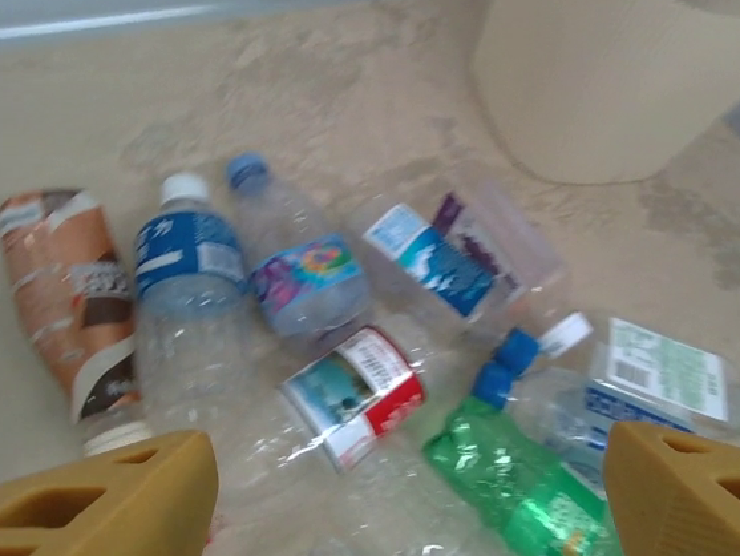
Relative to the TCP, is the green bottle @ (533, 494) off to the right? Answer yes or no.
yes
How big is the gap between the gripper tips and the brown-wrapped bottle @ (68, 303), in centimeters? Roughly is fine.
Looks like 26 cm.
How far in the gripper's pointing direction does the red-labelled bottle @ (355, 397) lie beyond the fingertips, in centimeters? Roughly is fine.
15 cm from the fingertips.
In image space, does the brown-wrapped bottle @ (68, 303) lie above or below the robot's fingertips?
In the 2D image, the brown-wrapped bottle @ (68, 303) is above the robot's fingertips.
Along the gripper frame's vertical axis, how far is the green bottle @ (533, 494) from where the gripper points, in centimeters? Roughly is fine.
The up/down move of the end effector in its own frame that lines it up with the green bottle @ (533, 494) is 17 cm down.
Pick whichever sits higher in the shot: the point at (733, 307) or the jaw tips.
The point at (733, 307) is higher in the shot.
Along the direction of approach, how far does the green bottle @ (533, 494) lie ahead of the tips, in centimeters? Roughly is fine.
Looks like 13 cm.
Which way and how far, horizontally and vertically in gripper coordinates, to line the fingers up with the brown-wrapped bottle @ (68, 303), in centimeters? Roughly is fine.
Move the gripper 18 cm to the left and 7 cm down.
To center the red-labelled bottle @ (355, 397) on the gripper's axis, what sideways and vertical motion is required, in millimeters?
To center the red-labelled bottle @ (355, 397) on the tool axis, the gripper moves 27 mm to the left and 120 mm down.
